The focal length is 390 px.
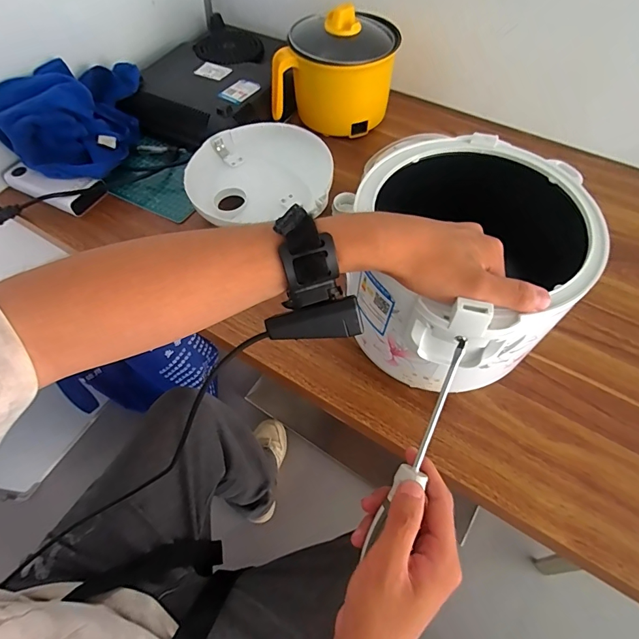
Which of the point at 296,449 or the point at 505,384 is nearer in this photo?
the point at 505,384

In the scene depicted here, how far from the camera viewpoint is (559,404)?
0.43 metres

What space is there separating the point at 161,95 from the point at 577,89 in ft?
2.22

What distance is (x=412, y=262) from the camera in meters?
0.26

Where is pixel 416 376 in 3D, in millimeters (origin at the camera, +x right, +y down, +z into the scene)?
(95, 56, 383)

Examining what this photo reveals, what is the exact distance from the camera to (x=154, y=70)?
2.277 feet

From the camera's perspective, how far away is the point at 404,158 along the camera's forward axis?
0.37 meters

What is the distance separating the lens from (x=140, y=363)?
0.99m

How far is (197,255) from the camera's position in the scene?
0.791ft

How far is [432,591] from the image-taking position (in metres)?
0.24

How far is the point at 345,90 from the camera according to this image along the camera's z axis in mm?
586

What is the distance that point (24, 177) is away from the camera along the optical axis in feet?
1.99

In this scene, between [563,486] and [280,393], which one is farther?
[280,393]

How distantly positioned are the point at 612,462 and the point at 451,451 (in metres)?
0.16

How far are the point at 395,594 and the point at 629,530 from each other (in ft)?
0.90

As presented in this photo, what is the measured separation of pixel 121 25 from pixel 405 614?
121.8 centimetres

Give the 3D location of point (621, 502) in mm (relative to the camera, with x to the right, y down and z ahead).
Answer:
(288, 175, 374)

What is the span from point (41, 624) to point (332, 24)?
743 millimetres

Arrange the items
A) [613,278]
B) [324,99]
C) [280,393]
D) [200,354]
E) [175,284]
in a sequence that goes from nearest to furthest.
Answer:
[175,284]
[613,278]
[324,99]
[200,354]
[280,393]

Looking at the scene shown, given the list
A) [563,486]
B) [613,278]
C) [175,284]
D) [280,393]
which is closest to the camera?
[175,284]

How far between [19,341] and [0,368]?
0.02 metres

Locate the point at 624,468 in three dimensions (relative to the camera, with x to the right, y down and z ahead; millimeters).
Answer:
(307, 149, 392)

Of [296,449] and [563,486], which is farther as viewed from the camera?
[296,449]
